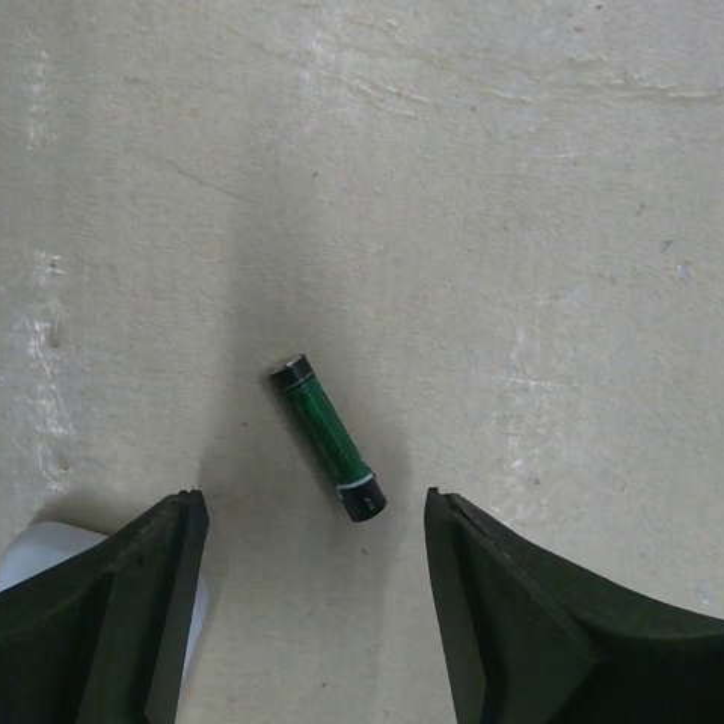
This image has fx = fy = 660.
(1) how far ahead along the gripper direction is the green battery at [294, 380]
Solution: 1.9 centimetres
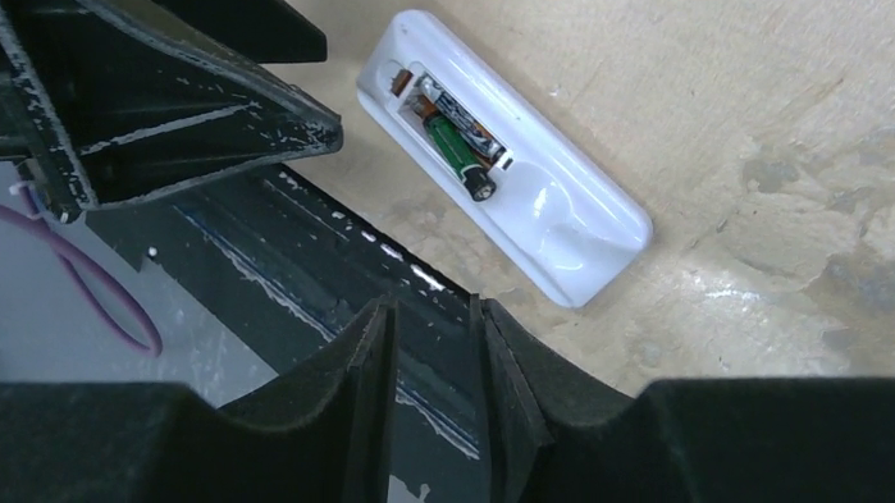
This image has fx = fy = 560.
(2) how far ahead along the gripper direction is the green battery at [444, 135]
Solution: 8.5 centimetres
